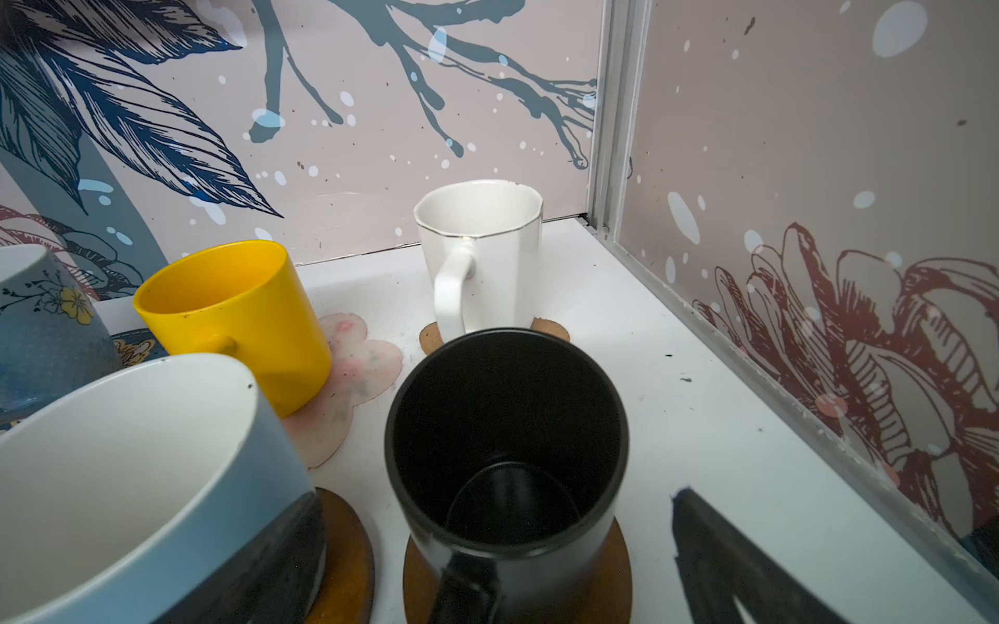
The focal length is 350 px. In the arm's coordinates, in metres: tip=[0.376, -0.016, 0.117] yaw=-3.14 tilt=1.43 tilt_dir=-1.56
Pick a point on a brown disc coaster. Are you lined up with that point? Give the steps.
Brown disc coaster: pixel (418, 588)
Going straight down, the gripper lands: below the image
Gap right in the image ≈ -0.040 m
Gap up in the image ≈ 0.015 m
Image right, in the arm's axes = (cos(yaw), sin(yaw)) = (cos(-3.14), sin(-3.14)) = (-1.000, -0.002)
Image up, in the arm's axes = (-sin(yaw), cos(yaw)) = (0.002, -1.000)
Move = gap right × image right + gap up × image up = -0.040 × (-1.000, -0.002) + 0.015 × (0.002, -1.000) = (0.040, -0.015) m
New position = tip + move = (0.376, -0.016) + (0.040, -0.015) = (0.416, -0.031) m
Distance to move = √(0.040² + (-0.015)²) = 0.043 m
Lined up (within 0.02 m)? 0.043 ≥ 0.02, so no
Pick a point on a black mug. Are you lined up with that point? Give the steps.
Black mug: pixel (522, 406)
Going straight down, the gripper lands: below the image
Gap right in the image ≈ 0.010 m
Gap up in the image ≈ 0.067 m
Image right, in the arm's axes = (cos(yaw), sin(yaw)) = (cos(-3.14), sin(-3.14)) = (-1.000, -0.002)
Image up, in the arm's axes = (-sin(yaw), cos(yaw)) = (0.002, -1.000)
Move = gap right × image right + gap up × image up = 0.010 × (-1.000, -0.002) + 0.067 × (0.002, -1.000) = (-0.010, -0.067) m
New position = tip + move = (0.376, -0.016) + (-0.010, -0.067) = (0.366, -0.083) m
Distance to move = √((-0.010)² + (-0.067)²) = 0.068 m
Lined up (within 0.02 m)? 0.068 ≥ 0.02, so no
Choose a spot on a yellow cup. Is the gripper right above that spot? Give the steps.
Yellow cup: pixel (223, 313)
Going straight down, the gripper lands: below the image
Gap right in the image ≈ -0.149 m
Gap up in the image ≈ 0.103 m
Image right, in the arm's axes = (cos(yaw), sin(yaw)) = (cos(-3.14), sin(-3.14)) = (-1.000, -0.002)
Image up, in the arm's axes = (-sin(yaw), cos(yaw)) = (0.002, -1.000)
Move = gap right × image right + gap up × image up = -0.149 × (-1.000, -0.002) + 0.103 × (0.002, -1.000) = (0.149, -0.103) m
New position = tip + move = (0.376, -0.016) + (0.149, -0.103) = (0.525, -0.119) m
Distance to move = √(0.149² + (-0.103)²) = 0.181 m
Lined up (within 0.02 m)? 0.181 ≥ 0.02, so no
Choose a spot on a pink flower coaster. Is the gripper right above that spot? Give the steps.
Pink flower coaster: pixel (366, 371)
Going straight down, the gripper lands: below the image
Gap right in the image ≈ -0.110 m
Gap up in the image ≈ 0.155 m
Image right, in the arm's axes = (cos(yaw), sin(yaw)) = (cos(-3.14), sin(-3.14)) = (-1.000, -0.002)
Image up, in the arm's axes = (-sin(yaw), cos(yaw)) = (0.002, -1.000)
Move = gap right × image right + gap up × image up = -0.110 × (-1.000, -0.002) + 0.155 × (0.002, -1.000) = (0.110, -0.155) m
New position = tip + move = (0.376, -0.016) + (0.110, -0.155) = (0.486, -0.171) m
Distance to move = √(0.110² + (-0.155)²) = 0.190 m
Lined up (within 0.02 m)? 0.190 ≥ 0.02, so no
